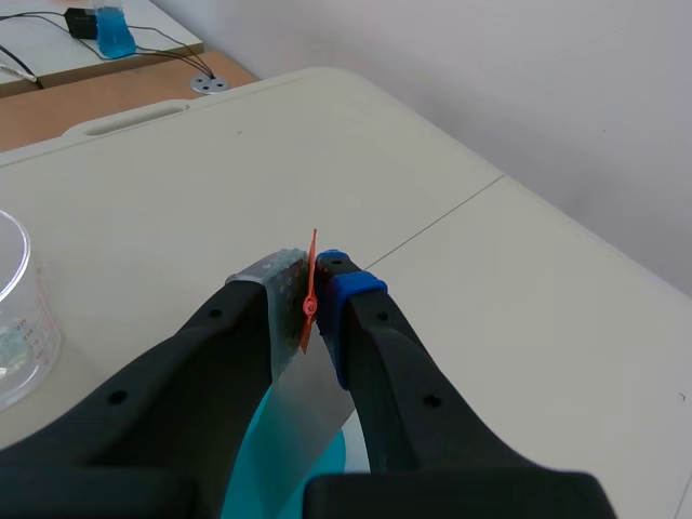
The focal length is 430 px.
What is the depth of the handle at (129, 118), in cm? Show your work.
Actual span ≈ 12.2 cm
Endpoints: (64, 136), (189, 102)
Apparent span = √((189 - 64)² + (136 - 102)²) = 130 px
Distance = focal length · actual span / apparent span = 430 · 12.2 / 130 = 40.4 cm
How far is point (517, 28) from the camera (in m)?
0.509
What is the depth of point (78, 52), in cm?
81.0
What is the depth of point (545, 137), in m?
0.551
